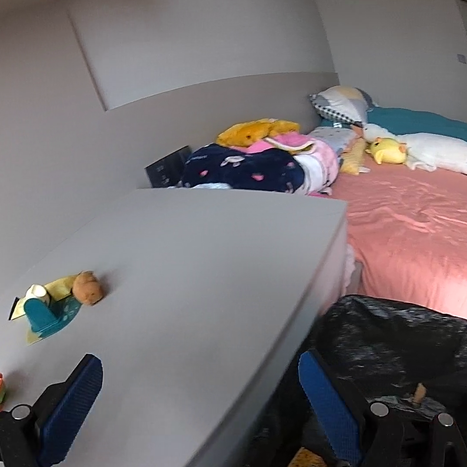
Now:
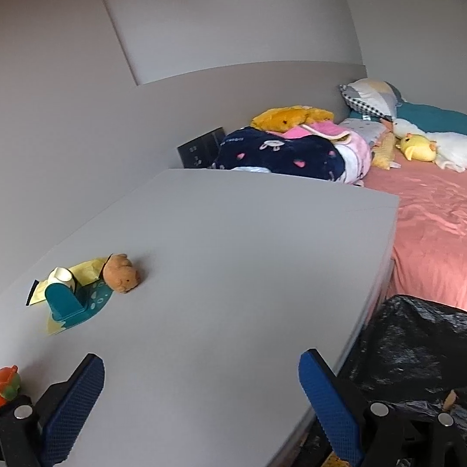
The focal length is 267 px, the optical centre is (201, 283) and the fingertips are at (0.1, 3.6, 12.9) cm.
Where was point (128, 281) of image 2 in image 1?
[93, 294]
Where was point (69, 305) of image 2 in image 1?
[45, 318]
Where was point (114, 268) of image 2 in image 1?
[81, 284]
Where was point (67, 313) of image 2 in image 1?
[43, 325]
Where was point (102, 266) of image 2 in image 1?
[72, 282]
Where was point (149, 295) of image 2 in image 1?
[112, 306]
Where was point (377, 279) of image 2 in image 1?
[323, 282]
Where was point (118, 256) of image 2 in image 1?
[85, 273]
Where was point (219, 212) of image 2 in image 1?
[177, 229]
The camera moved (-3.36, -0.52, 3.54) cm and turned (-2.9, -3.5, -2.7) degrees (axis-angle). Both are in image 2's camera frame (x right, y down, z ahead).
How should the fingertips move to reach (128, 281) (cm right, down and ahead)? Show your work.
Same point in image 1: (93, 294)
Lens distortion: too large to triangulate
Estimated depth ≈ 27.6 cm
Right of the camera ≈ -7.7 cm
Down from the camera ≈ -0.2 cm
From the fingertips = (right, down, depth) - fingertips = (-7.7, -0.2, 27.6) - (0.1, 3.6, 12.9) = (-7.8, -3.8, 14.7) cm
Between the fingers? no
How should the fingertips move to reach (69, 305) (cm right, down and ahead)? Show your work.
Same point in image 1: (45, 318)
Lens distortion: too large to triangulate
Estimated depth ≈ 27.6 cm
Right of the camera ≈ -15.0 cm
Down from the camera ≈ 2.5 cm
From the fingertips = (right, down, depth) - fingertips = (-15.0, 2.5, 27.6) - (0.1, 3.6, 12.9) = (-15.1, -1.1, 14.7) cm
Between the fingers? no
